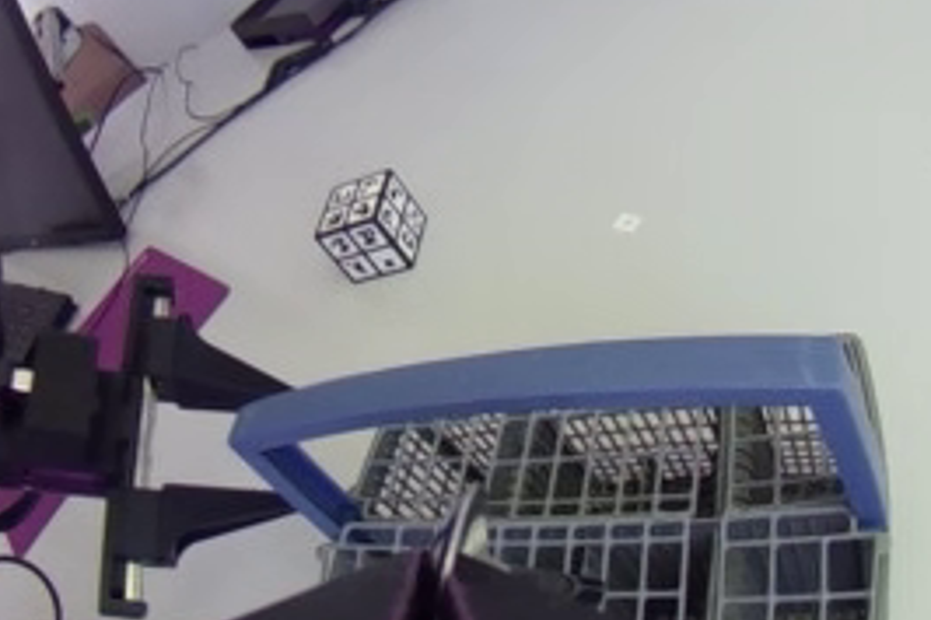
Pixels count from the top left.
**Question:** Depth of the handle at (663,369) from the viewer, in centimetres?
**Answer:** 19.7 centimetres

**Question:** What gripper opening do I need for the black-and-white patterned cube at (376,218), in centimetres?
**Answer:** 8.3 centimetres

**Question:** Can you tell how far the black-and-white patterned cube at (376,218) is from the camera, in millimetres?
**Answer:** 607 millimetres

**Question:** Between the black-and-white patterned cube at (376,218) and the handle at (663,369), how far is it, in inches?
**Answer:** 17.2 inches

